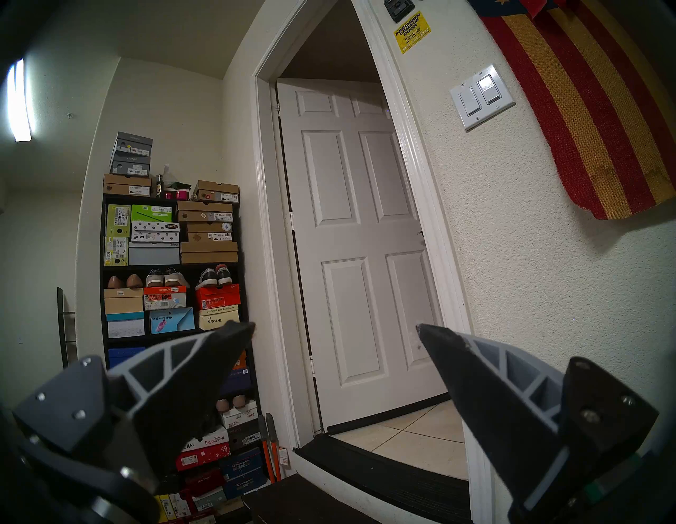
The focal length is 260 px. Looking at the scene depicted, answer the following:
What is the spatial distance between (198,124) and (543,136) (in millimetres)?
2150

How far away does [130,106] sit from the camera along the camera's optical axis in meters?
1.511

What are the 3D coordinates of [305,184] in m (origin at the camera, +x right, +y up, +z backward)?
(-0.163, 0.412, -1.366)

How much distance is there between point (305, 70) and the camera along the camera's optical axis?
1.512 m

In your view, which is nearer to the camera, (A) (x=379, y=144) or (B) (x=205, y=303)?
(B) (x=205, y=303)

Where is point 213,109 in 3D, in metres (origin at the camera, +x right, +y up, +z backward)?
(-0.989, 1.220, -1.910)

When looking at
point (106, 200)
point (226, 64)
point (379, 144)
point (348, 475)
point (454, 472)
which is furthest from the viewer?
point (226, 64)

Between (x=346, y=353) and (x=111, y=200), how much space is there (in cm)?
142.0

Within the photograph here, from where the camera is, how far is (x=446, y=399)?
1.247 m

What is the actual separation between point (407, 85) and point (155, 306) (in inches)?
53.76

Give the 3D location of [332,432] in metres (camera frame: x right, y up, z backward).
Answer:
(-0.014, -0.789, -1.111)

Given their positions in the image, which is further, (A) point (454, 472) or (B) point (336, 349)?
(B) point (336, 349)

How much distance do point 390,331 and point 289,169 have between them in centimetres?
100.5

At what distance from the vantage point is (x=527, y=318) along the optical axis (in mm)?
432

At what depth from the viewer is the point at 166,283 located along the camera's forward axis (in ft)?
3.928

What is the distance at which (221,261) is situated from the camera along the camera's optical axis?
137.5 centimetres

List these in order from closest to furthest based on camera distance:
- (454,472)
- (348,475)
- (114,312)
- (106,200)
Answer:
1. (454,472)
2. (348,475)
3. (114,312)
4. (106,200)

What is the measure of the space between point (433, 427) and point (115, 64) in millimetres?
3112

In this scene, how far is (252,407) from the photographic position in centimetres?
132.1

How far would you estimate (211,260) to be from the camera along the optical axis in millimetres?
1345

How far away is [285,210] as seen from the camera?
134.0 centimetres

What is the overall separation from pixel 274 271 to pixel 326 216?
0.396 metres
